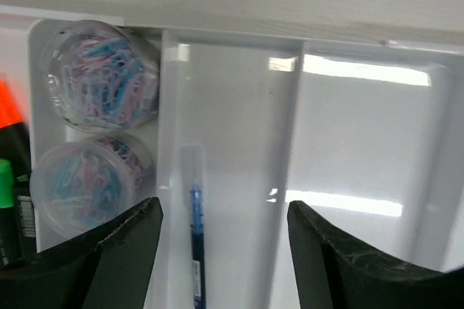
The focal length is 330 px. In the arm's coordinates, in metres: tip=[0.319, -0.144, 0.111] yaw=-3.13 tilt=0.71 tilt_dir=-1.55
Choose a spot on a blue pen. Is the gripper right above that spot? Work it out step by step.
Blue pen: pixel (192, 154)
Where the gripper would land: (229, 171)
Error right in the image ≈ -0.027 m
Error up in the image ≈ 0.013 m
Image right, in the arm's axes = (cos(yaw), sin(yaw)) = (cos(-3.13), sin(-3.13)) = (-1.000, -0.012)
Image up, in the arm's axes = (-sin(yaw), cos(yaw)) = (0.012, -1.000)
Move = error right × image right + error up × image up = -0.027 × (-1.000, -0.012) + 0.013 × (0.012, -1.000) = (0.027, -0.013) m
Target = tip + move = (0.319, -0.144) + (0.027, -0.013) = (0.346, -0.157) m
Length of the move = √(0.027² + (-0.013)²) = 0.030 m
Lined up (within 0.02 m)? 0.030 ≥ 0.02, so no
